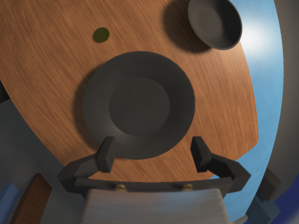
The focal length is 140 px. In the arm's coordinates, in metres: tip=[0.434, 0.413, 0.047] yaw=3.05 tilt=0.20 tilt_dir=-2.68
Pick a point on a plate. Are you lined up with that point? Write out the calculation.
Plate: pixel (139, 104)
Where the gripper would land: (142, 109)
Error right in the image ≈ -0.004 m
Error up in the image ≈ 0.009 m
Image right, in the arm's axes = (cos(yaw), sin(yaw)) = (cos(3.05), sin(3.05)) = (-0.996, 0.091)
Image up, in the arm's axes = (-sin(yaw), cos(yaw)) = (-0.091, -0.996)
Move = error right × image right + error up × image up = -0.004 × (-0.996, 0.091) + 0.009 × (-0.091, -0.996) = (0.003, -0.009) m
Goal = tip + move = (0.434, 0.413) + (0.003, -0.009) = (0.437, 0.404) m
Distance to move = √(0.003² + (-0.009)²) = 0.009 m
Lined up (within 0.02 m)? 0.009 < 0.02, so yes
